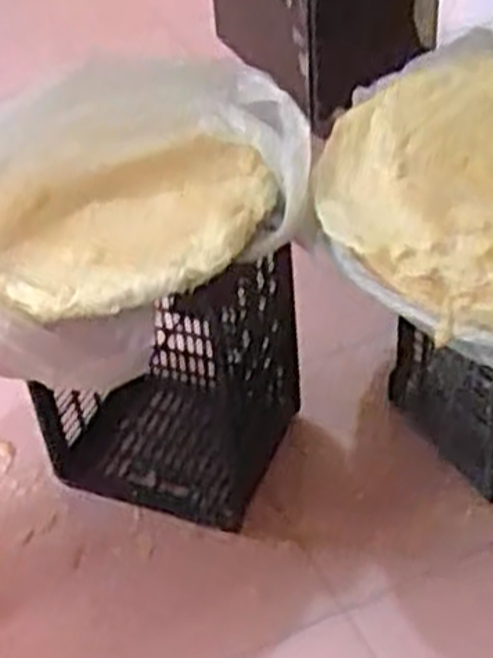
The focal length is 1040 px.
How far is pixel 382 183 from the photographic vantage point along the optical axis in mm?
1447

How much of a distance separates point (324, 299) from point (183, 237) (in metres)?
0.526

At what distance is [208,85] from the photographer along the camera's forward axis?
4.912ft

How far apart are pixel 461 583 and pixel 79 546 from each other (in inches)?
28.13

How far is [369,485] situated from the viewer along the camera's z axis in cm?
195.7

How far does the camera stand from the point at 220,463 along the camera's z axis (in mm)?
1785

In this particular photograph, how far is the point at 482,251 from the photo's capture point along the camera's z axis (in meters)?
1.216

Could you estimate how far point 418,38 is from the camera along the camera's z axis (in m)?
2.371

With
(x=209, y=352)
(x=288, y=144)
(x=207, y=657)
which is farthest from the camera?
(x=209, y=352)

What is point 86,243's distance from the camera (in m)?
1.382

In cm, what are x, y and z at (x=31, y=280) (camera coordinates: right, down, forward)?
(-26.7, -6.0, 129.4)

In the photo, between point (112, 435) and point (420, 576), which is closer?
point (112, 435)

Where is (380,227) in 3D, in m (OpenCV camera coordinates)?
(0.178, -0.135, 1.389)

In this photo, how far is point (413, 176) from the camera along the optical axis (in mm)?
1354

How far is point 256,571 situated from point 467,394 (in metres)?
0.450

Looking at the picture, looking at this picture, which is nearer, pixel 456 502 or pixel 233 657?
pixel 233 657

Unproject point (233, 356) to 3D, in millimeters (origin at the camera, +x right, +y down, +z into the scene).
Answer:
(-22, 47, 1747)

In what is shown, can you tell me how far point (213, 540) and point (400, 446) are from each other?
0.420 metres

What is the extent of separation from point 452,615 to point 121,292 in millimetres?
1042

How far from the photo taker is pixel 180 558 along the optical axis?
5.477ft

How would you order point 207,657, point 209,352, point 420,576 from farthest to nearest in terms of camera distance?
point 420,576 → point 209,352 → point 207,657

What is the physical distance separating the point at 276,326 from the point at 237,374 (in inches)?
5.06

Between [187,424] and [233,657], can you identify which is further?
[187,424]
